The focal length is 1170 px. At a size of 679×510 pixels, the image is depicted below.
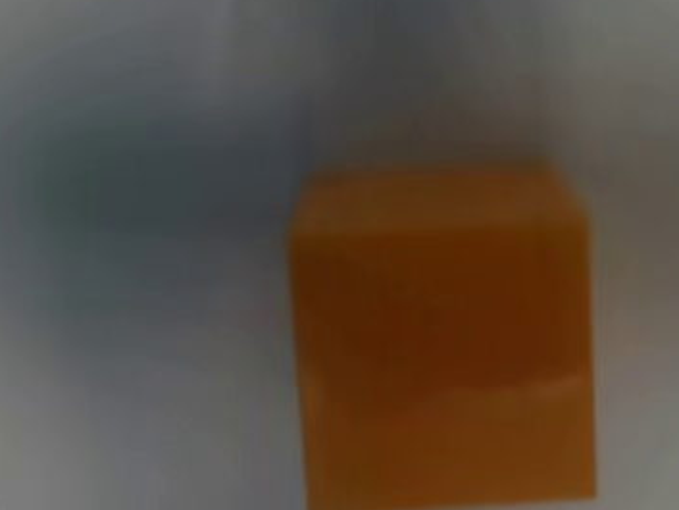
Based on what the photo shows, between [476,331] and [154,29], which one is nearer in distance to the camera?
[476,331]

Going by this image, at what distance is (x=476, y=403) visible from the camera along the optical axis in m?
0.132

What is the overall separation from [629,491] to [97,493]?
0.077m

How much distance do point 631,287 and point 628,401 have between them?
17 millimetres

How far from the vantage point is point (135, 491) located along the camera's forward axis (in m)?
0.172

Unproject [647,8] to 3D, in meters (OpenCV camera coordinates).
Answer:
(0.040, -0.032, 0.152)

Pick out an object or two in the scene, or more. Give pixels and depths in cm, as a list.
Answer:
- orange cube (441, 337): 13.0 cm

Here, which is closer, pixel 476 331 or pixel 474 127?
pixel 476 331

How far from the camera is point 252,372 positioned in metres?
0.167

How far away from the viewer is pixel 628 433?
0.166m

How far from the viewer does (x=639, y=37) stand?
15.3 centimetres

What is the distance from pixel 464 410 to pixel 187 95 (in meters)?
0.058

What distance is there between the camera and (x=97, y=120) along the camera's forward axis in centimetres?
16.0

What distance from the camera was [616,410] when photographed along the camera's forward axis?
0.166 meters

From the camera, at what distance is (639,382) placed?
0.164 meters

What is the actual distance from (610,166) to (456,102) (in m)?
0.023

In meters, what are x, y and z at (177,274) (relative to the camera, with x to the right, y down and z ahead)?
(-0.022, 0.003, 0.164)
